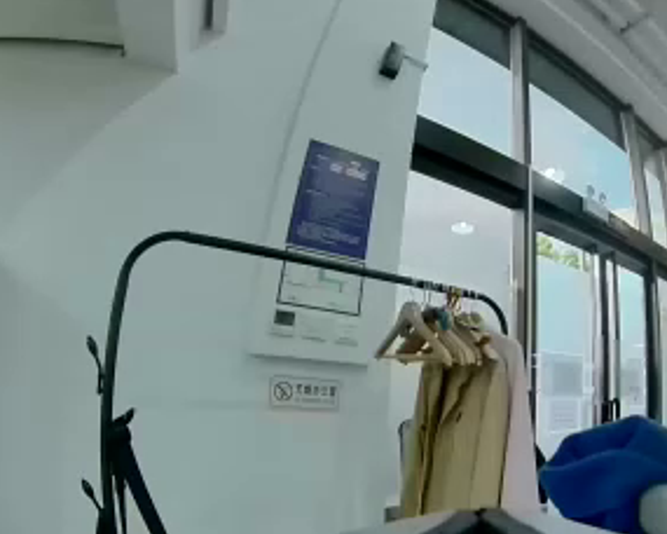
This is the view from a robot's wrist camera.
The depth at the surface at (513, 43) is 2.7 m.
Looking through the camera, the surface at (604, 183) is about 2.6 m away.
Looking at the surface at (588, 507) and the surface at (436, 52), the one further back is the surface at (436, 52).
